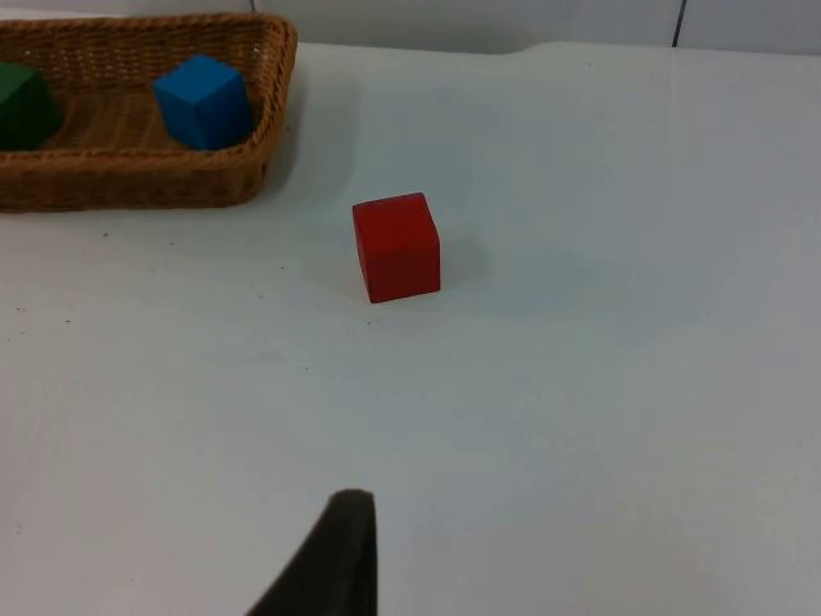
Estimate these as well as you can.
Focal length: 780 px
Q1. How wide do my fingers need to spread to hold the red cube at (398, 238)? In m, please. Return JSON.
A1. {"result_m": 0.051}

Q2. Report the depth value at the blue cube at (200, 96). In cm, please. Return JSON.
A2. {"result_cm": 58.5}

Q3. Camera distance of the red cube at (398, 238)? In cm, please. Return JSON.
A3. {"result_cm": 49.7}

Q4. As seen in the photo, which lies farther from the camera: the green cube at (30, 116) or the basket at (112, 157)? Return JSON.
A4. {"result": "green cube"}

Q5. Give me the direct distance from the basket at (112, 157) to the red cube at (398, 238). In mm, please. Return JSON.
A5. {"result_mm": 209}

